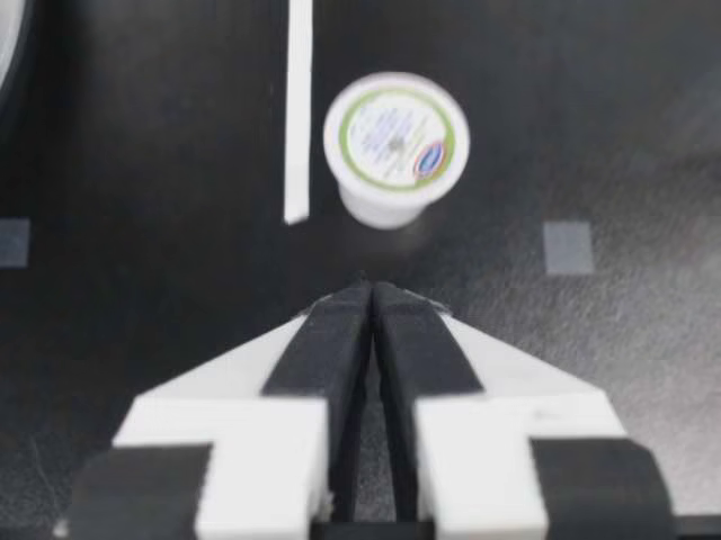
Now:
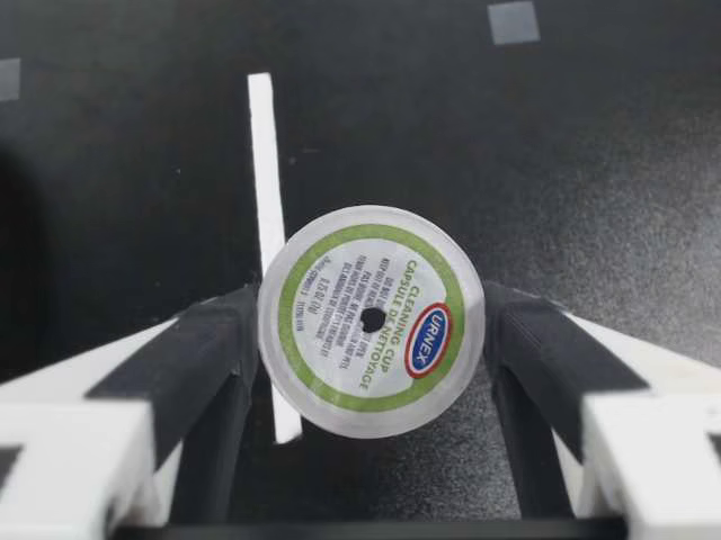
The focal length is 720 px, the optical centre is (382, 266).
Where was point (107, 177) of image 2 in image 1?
out of view
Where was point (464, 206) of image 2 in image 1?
[476, 44]
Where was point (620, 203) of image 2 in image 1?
[612, 61]
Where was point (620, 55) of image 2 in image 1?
out of view
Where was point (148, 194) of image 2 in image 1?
out of view
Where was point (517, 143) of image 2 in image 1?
out of view
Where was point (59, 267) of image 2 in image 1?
[101, 41]
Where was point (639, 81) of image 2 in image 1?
out of view
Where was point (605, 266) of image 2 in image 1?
[594, 110]
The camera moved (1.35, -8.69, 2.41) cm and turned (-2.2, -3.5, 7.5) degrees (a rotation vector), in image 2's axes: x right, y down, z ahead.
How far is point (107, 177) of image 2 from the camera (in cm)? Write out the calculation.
Match in image 1: out of view, so can't triangulate
Depth by eye ≈ 27.3 cm
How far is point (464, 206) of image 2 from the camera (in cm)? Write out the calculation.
Match in image 1: (476, 44)
Lens distortion: small
Corrected for the turn = (476, 44) rotated by (2.2, 3.5, -7.5) degrees = (490, -2)
Shift in y = -2 − 206 = -208 px
Pixels from centre = -2 − 266 = -268 px
Depth = (focal length × move down − pixels from centre × move ahead) / shift = (720 × (-8.69) − (-268) × 2.41) / (-208) = (-6256.8 − (-645.88)) / (-208) = -5610.92 / (-208) = 27.0 cm
